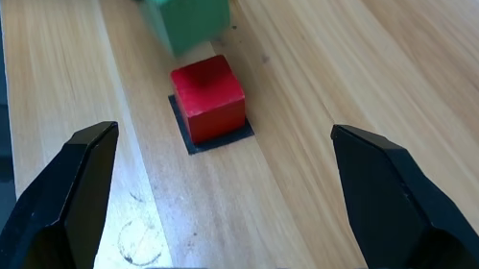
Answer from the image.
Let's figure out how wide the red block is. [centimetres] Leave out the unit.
4.2
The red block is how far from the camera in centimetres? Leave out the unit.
24.5
